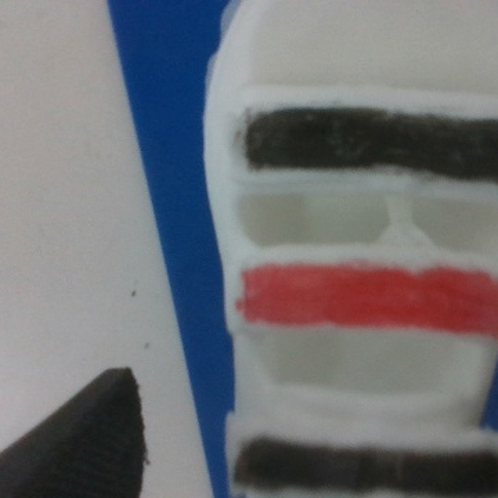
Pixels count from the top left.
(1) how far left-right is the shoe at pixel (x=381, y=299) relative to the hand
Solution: 0.3 centimeters to the right
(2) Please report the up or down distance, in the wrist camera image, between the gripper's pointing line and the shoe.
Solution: 3.4 centimeters up
